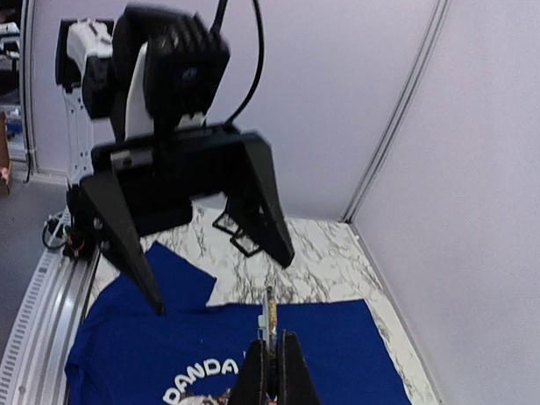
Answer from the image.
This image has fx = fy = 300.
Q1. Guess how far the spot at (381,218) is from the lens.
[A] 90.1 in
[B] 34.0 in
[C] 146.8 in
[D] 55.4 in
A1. B

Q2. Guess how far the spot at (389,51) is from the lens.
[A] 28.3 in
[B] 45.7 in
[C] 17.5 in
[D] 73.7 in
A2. A

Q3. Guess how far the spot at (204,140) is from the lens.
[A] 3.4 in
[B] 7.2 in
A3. B

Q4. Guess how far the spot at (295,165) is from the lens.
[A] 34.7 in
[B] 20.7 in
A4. A

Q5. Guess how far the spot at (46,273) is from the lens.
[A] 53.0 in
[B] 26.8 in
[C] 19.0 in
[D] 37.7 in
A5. C

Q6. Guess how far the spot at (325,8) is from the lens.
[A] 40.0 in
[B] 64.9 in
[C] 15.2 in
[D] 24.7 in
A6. D

